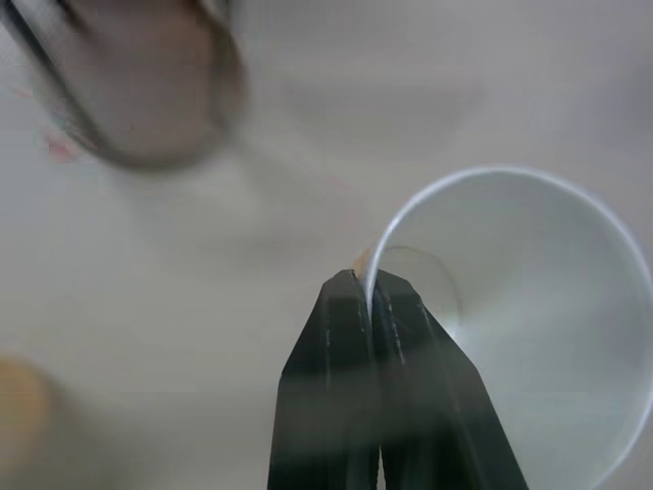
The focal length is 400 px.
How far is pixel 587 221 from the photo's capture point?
0.09 metres

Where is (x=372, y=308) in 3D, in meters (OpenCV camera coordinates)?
(0.010, 0.012, 0.076)

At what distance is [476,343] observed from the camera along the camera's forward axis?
0.14 m

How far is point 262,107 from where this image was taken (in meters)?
0.24

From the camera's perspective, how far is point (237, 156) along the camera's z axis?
237mm

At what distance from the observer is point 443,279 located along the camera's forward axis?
153 mm

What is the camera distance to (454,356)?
0.07 meters

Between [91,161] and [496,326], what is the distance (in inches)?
8.34

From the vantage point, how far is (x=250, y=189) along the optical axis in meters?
0.24

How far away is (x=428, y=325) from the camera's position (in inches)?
2.71

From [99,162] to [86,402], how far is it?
125 mm

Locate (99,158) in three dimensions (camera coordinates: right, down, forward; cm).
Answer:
(-12.0, -4.6, 21.6)

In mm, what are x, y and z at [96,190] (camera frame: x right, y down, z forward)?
(-120, -29, 214)

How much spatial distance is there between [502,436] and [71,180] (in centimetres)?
22.9

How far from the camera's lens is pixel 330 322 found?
7.0 cm
